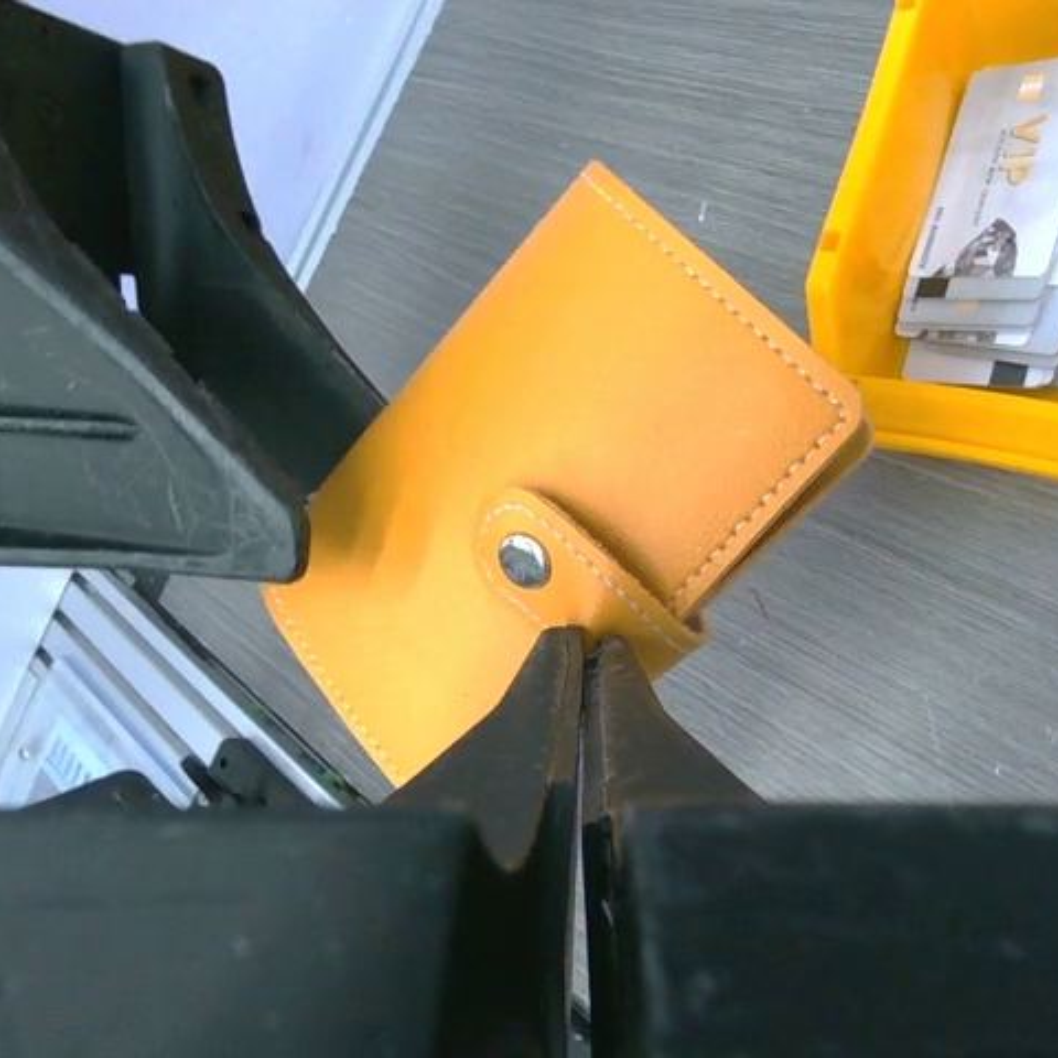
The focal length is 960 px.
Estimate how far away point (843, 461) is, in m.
0.142
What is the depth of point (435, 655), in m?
0.163
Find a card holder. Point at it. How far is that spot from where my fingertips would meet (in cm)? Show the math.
Where the fingertips would meet: at (579, 656), depth ≈ 14.9 cm
Card holder: at (620, 428), depth ≈ 14.8 cm
Forward = object depth − fingertip depth = 14.8 − 14.9 = -0.1 cm
Right of the fingertips ≈ 0.6 cm
Down from the fingertips ≈ -3.5 cm
Distance = √(forward² + right² + down²) = √((-0.1)² + 0.6² + (-3.5)²) = 3.6 cm
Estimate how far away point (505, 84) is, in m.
0.530
